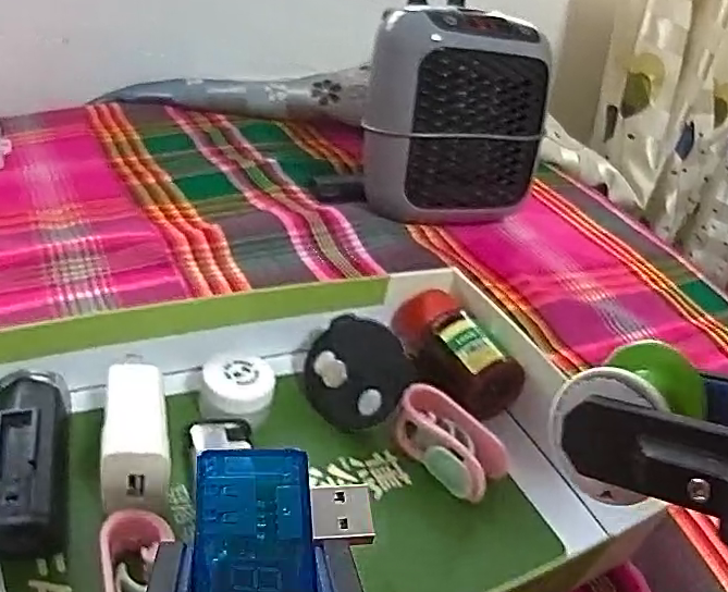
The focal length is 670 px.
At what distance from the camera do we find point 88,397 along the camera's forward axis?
0.758 feet

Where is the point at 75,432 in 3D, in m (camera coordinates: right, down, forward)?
(-0.103, 0.048, 0.220)

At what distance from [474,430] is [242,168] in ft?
0.88

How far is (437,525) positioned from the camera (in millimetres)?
226

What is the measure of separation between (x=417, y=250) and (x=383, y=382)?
15.1 cm

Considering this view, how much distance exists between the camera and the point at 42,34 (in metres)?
0.48

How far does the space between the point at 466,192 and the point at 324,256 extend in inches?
3.89

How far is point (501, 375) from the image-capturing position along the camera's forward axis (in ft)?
0.87

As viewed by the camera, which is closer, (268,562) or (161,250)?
(268,562)

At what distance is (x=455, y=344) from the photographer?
27.1 cm

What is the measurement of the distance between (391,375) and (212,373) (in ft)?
0.21

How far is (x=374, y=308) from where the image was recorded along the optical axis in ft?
0.97

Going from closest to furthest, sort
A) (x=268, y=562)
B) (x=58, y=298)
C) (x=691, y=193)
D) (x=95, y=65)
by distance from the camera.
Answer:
1. (x=268, y=562)
2. (x=58, y=298)
3. (x=95, y=65)
4. (x=691, y=193)

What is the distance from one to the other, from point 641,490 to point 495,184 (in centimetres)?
29.8

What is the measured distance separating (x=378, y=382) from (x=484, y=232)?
0.21 metres

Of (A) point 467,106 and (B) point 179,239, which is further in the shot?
(A) point 467,106

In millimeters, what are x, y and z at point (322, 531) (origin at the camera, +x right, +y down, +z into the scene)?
(-7, 44, 120)

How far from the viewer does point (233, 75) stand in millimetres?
584

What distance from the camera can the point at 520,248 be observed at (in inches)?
16.37

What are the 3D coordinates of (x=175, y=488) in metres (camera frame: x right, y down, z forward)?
(-0.062, 0.064, 0.212)

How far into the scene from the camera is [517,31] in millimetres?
370

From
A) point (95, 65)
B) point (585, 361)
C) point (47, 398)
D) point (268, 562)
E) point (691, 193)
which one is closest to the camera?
point (268, 562)

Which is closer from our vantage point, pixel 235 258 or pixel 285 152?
pixel 235 258
